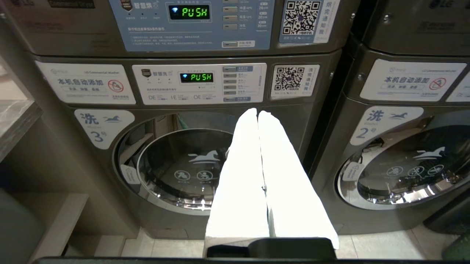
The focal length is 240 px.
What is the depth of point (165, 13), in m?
0.420
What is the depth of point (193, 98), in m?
0.562
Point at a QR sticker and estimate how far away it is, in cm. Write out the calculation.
Pixel: (301, 15)
Endpoints: (283, 17), (317, 17)
Size in the image = 317 - 283 = 34 px
Physical size ≈ 6.4 cm
Distance = focal length × physical size / size in the image = 240 × 6.4 / 34 = 45.2 cm
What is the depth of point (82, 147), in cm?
71.6
